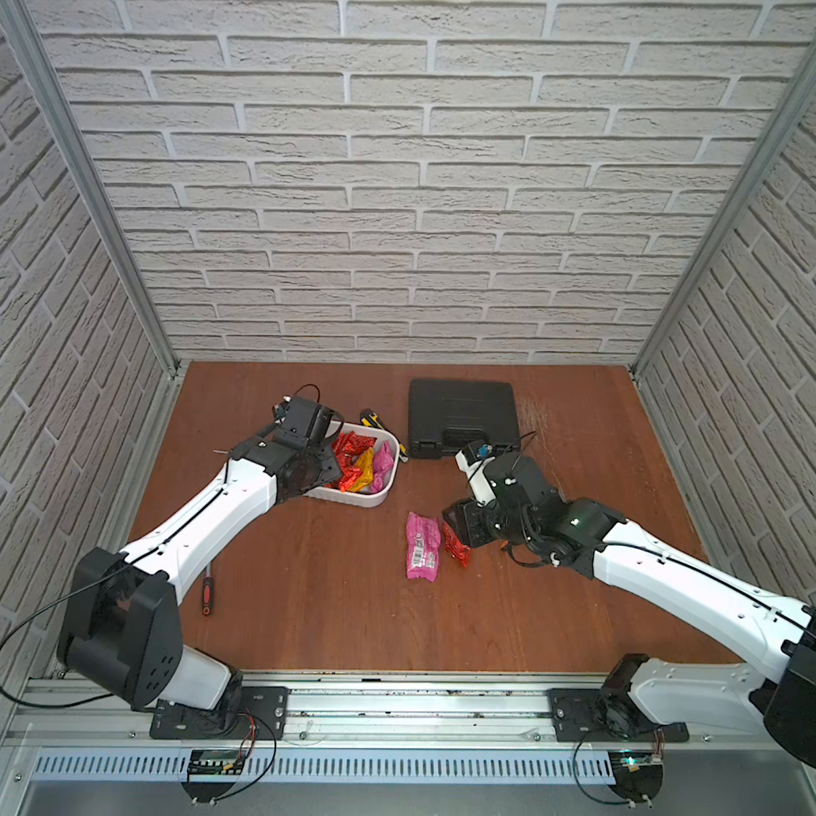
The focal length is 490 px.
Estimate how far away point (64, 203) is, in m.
0.853
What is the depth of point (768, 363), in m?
0.858
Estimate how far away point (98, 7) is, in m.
0.718
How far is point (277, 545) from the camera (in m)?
0.933
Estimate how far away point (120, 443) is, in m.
1.049
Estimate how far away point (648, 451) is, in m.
1.083
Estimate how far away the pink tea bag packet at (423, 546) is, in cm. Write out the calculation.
True size ≈ 11.8 cm
Opposite edges: (423, 513), (423, 579)
Size in pixels = 579 - 513 = 66 px
Depth = focal length × true size / size in pixels = 490 × 11.8 / 66 = 87.6 cm
